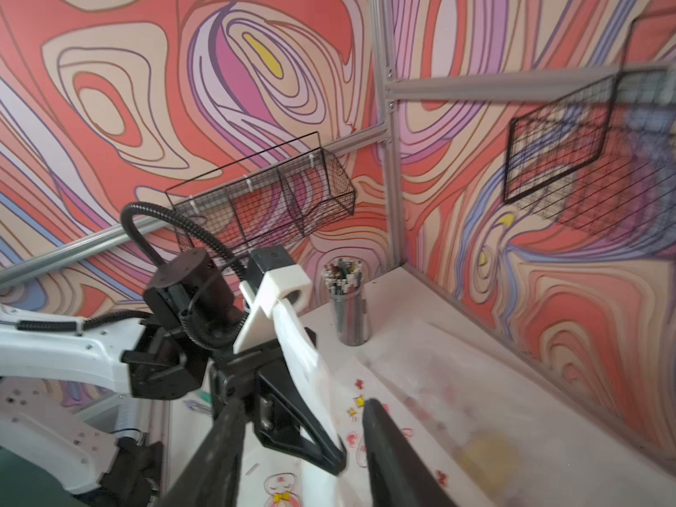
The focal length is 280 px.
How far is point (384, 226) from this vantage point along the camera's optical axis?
872 millimetres

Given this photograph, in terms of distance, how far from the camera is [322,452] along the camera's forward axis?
0.637 feet

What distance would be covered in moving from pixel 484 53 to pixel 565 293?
0.395 m

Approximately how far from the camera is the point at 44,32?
401 millimetres

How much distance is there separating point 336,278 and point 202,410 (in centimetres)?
41.3

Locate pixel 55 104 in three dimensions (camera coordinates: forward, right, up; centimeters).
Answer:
(43.6, -49.5, 24.4)

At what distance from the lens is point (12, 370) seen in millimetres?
249

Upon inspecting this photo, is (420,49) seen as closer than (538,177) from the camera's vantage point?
No

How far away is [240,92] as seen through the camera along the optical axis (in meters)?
0.567

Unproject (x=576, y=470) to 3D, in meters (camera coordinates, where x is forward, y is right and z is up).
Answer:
(0.448, 0.332, -0.285)

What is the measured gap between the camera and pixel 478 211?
24.72 inches

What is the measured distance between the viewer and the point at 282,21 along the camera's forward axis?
1.820ft

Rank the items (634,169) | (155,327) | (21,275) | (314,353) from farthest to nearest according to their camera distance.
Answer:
(21,275), (634,169), (155,327), (314,353)

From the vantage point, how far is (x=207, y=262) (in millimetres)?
262

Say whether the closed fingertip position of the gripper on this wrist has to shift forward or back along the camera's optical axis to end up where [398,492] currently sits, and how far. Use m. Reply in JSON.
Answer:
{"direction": "back", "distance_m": 0.023}

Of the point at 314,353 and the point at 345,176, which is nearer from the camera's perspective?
the point at 314,353

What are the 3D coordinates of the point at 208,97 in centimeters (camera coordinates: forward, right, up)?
(54.2, -26.3, 29.3)

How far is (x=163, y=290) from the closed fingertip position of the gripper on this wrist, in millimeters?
206

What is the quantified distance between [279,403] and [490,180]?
0.541 metres

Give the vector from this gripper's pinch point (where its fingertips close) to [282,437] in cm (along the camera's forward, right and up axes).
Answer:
(12.6, -3.3, -8.6)

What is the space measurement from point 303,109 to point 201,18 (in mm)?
246

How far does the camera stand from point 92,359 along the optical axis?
0.264 meters

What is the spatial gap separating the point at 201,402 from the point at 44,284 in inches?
16.37

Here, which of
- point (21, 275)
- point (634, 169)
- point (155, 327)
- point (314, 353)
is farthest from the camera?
point (21, 275)

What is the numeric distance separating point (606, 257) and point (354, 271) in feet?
1.252

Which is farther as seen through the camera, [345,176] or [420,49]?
[345,176]

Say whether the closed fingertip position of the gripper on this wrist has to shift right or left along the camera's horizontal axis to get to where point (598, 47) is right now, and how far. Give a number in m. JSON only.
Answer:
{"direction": "right", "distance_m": 0.319}
